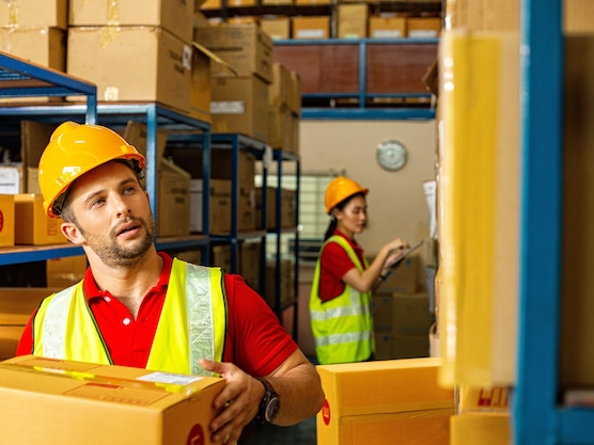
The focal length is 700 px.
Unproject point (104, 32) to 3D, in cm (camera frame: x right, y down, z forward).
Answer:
(-105, -104, 378)

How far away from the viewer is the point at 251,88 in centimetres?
536

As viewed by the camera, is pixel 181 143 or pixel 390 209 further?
pixel 390 209

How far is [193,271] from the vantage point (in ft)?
7.36

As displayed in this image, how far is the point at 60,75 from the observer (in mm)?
3292

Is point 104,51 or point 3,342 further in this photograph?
point 104,51

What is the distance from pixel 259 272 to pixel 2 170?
10.6 feet

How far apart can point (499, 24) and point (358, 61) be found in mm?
8195

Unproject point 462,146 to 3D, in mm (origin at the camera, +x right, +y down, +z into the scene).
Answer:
(221, -101, 934)

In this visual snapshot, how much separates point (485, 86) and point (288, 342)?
140 cm

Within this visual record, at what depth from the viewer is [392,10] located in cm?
1003

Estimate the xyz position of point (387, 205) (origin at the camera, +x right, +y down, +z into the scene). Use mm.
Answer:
(1124, -213, 8684)

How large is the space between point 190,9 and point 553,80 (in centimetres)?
359

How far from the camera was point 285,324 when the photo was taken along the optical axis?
856cm

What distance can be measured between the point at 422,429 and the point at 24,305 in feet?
6.40

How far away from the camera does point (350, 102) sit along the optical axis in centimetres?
990

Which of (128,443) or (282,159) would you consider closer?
(128,443)

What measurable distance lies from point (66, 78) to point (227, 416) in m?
2.33

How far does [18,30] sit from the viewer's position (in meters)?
3.68

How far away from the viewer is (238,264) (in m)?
5.87

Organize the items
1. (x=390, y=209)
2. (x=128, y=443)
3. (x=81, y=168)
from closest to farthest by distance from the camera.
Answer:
(x=128, y=443) → (x=81, y=168) → (x=390, y=209)

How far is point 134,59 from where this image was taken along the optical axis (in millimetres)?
3775

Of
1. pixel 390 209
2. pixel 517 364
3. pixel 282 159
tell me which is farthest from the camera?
pixel 390 209
